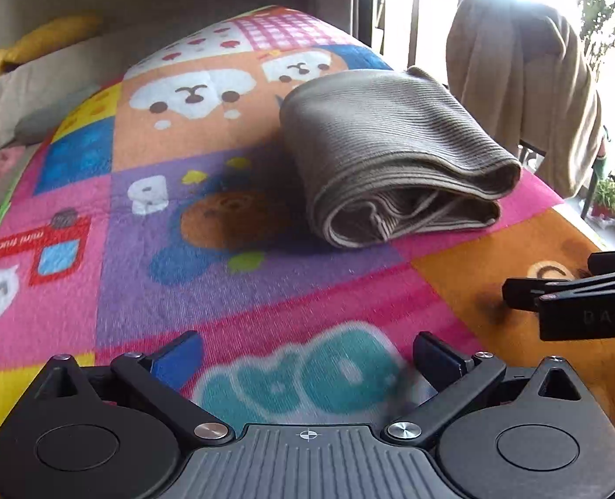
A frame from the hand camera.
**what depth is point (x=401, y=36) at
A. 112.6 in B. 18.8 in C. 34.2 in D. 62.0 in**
A

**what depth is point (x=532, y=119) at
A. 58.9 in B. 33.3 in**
B

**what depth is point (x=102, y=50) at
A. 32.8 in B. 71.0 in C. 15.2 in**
A

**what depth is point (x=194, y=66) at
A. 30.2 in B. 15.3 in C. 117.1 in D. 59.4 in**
B

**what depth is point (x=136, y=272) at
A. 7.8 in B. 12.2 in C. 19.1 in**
A

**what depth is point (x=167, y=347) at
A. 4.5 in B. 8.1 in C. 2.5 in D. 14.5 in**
A

